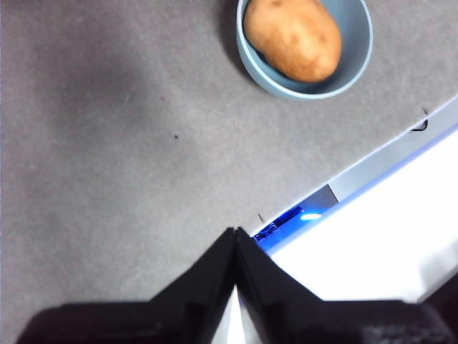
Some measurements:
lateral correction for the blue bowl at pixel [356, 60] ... right
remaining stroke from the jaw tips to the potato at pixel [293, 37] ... 186 mm
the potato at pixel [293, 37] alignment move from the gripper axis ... 47 mm to the right, 81 mm up
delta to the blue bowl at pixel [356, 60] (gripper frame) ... 106 mm to the right, 63 mm up, 199 mm forward
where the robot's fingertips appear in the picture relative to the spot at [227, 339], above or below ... above
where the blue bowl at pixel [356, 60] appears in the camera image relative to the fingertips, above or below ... above
